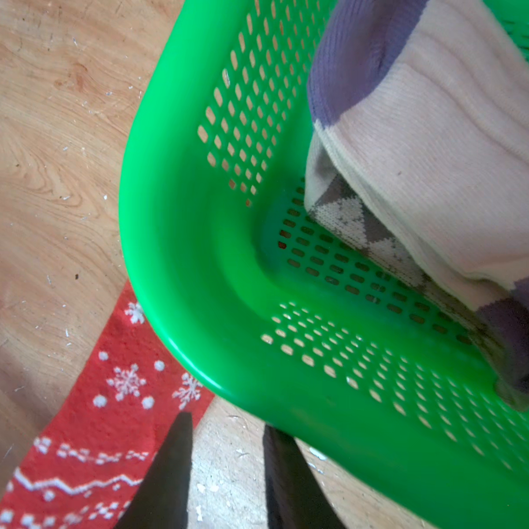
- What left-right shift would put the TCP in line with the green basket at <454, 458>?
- Maybe 5.7 centimetres to the right.
